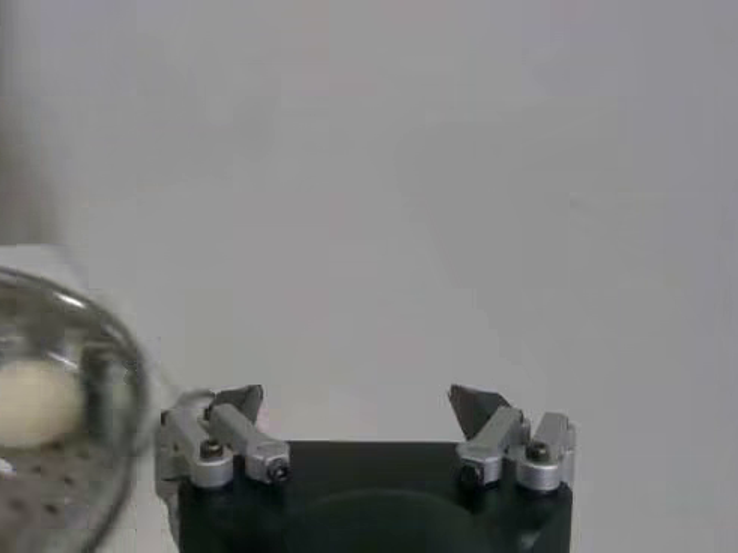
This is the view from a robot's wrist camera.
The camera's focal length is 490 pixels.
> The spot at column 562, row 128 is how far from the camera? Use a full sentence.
The camera is separated from the spot at column 562, row 128 by 32.4 cm.
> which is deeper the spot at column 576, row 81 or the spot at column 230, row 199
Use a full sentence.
Of the spot at column 576, row 81 and the spot at column 230, row 199, the more remote from the camera is the spot at column 230, row 199.
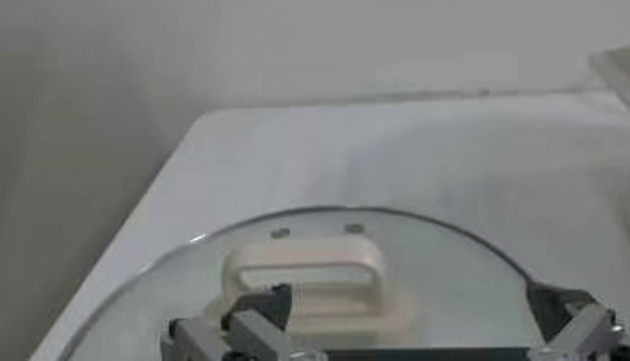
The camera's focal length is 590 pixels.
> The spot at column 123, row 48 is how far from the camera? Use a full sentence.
The camera is separated from the spot at column 123, row 48 by 65.5 cm.
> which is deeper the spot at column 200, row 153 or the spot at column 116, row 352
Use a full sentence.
Of the spot at column 200, row 153 and the spot at column 116, row 352, the more remote from the camera is the spot at column 200, row 153.
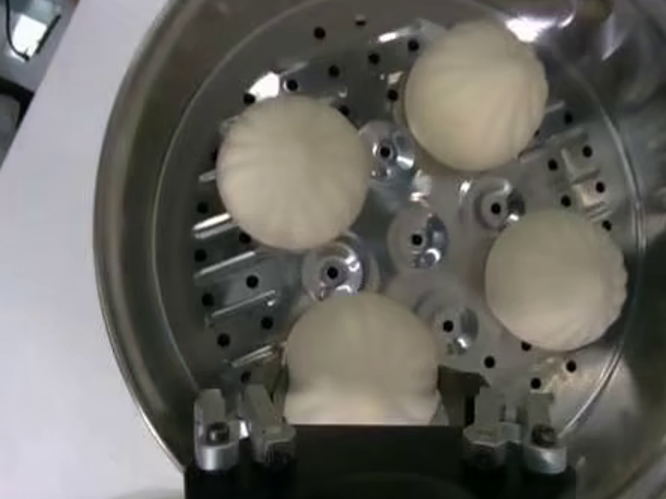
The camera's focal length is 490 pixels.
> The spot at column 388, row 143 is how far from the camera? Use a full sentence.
The camera is separated from the spot at column 388, row 143 by 27.1 cm.
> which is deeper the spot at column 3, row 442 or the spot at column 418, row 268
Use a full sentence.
Of the spot at column 3, row 442 and the spot at column 418, row 268, the more remote from the camera is the spot at column 3, row 442.
